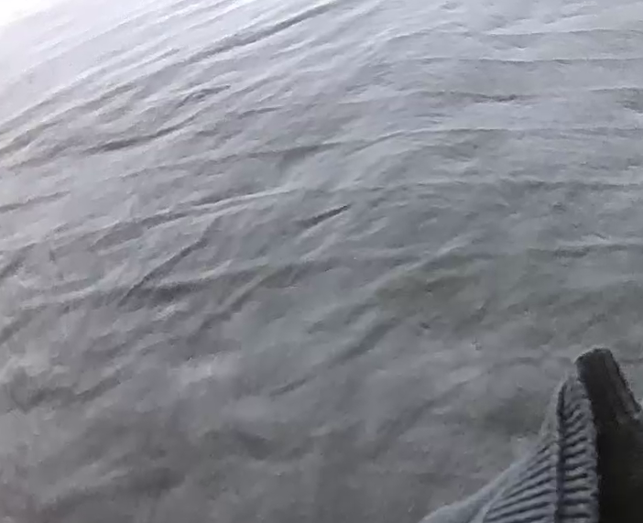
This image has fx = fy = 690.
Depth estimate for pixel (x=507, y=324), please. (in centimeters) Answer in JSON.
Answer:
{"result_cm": 23}
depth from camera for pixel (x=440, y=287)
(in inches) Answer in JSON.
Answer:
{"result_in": 10}
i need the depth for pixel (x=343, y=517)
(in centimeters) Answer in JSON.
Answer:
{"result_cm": 18}
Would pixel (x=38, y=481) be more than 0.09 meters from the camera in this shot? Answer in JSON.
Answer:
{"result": true}
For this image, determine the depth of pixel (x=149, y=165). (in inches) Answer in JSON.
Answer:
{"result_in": 15}
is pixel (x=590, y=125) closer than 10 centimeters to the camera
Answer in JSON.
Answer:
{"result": false}
